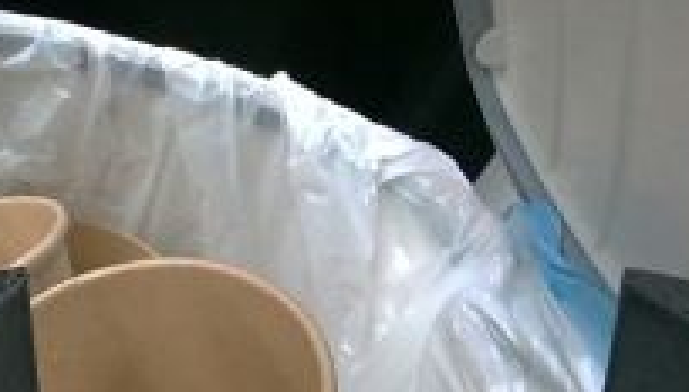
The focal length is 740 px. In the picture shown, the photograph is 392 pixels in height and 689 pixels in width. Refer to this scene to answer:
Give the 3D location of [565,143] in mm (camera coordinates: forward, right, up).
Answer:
(211, 60, 14)

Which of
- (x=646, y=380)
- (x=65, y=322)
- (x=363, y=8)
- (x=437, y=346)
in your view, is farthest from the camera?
(x=363, y=8)

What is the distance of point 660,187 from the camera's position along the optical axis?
6.56 inches

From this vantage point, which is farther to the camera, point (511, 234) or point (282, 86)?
point (282, 86)

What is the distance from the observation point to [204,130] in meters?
0.24

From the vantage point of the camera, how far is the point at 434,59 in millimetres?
1464

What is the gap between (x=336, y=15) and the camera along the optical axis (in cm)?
128.0

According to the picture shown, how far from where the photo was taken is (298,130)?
0.25 meters

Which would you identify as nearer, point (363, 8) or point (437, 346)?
point (437, 346)

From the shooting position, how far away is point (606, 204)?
0.20 meters

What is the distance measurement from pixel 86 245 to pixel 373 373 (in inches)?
4.51

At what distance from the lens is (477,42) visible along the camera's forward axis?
0.24m

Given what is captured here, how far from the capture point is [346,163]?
248mm

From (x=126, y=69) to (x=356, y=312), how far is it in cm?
10.9

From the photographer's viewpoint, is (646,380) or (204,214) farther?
(204,214)

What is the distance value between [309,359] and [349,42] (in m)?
1.24

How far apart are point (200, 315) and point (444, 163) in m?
0.13

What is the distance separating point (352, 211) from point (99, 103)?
90mm

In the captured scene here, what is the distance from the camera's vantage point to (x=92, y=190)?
0.826ft

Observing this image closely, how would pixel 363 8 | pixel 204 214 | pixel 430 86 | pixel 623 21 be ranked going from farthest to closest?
pixel 430 86 → pixel 363 8 → pixel 204 214 → pixel 623 21

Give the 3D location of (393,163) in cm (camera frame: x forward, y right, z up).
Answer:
(25.2, 1.6, 1.0)

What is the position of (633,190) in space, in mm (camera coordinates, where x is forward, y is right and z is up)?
(179, 66, 1)

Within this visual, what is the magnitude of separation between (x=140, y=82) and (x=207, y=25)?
1011mm
